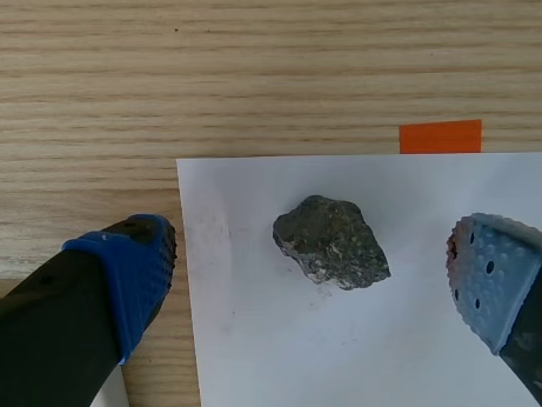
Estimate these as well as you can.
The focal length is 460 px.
Report the point-to-point distance between the surface at (307, 99) and the orange tape square at pixel (440, 137). Answer in a sentence.

The distance separating the surface at (307, 99) and the orange tape square at pixel (440, 137) is roughly 3.5cm.

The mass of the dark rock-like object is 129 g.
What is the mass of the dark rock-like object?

129 g.

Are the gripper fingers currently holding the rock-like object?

No, they are not.

Let me know the depth of the orange tape square at pixel (440, 137). Answer in a sentence.

Seen from the camera, the orange tape square at pixel (440, 137) lies at a depth of 11.7cm.

Tell me the distance between the camera and the surface at (15, 265). Answer in a sentence.

Along the camera's viewing axis, the surface at (15, 265) is 13.4cm out.

whether the surface at (528, 338) is farther from the viewer than the surface at (405, 71)
Write 1 for yes and 0 for no.

0

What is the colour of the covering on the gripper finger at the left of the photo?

The covering on the left gripper finger is blue.

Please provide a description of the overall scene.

A dark, rough, rock-like object rests on a white sheet on a wood-grain surface. Two gripper fingers with blue coverings extend into view from the left and right sides. A strip of orange material is visible along the upper edge of the sheet.

